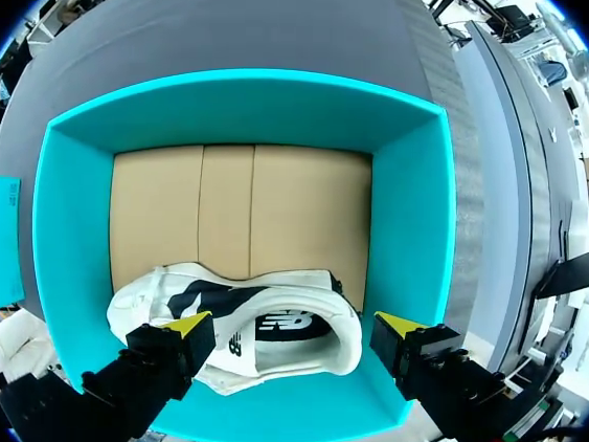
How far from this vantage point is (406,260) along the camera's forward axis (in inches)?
7.21

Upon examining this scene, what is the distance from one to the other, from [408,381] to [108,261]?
34.3 cm

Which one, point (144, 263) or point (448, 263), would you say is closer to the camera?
point (448, 263)

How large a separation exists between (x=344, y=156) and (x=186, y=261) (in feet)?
0.75

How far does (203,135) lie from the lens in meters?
0.22

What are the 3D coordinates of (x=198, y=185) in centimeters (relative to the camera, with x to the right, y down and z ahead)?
(-11.3, -4.2, 24.2)

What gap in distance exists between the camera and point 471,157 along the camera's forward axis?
0.973 feet

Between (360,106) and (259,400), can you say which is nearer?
(360,106)

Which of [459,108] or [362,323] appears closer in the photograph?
[362,323]

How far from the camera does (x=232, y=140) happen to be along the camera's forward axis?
9.36 inches

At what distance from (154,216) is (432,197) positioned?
11.65 inches

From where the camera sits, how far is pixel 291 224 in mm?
253

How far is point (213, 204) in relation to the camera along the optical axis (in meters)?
0.24

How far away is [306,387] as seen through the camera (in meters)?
0.21

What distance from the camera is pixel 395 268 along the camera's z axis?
0.20 metres

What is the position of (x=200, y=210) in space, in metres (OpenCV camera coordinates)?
(-0.110, -0.014, 0.243)

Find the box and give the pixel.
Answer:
(71, 239)

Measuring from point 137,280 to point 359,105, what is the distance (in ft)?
0.90
